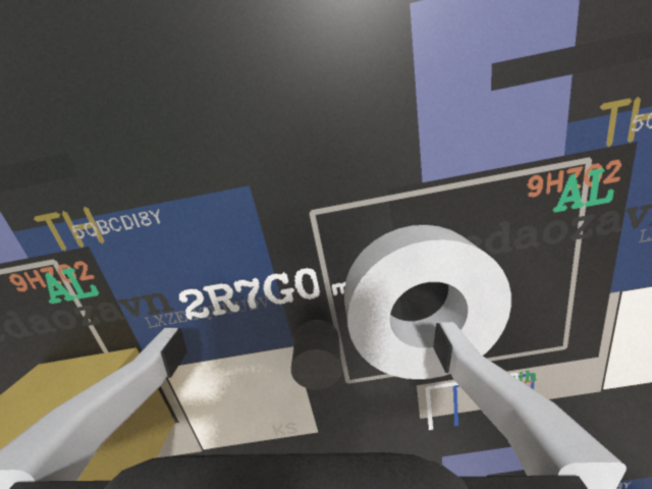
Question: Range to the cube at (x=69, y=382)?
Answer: 12.7 centimetres.

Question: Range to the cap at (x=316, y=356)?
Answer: 12.1 centimetres.

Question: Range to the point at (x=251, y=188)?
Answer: 11.8 centimetres.

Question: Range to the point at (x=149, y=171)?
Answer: 11.4 centimetres.

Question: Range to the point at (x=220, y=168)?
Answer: 11.5 centimetres.

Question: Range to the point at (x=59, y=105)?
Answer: 10.6 centimetres.

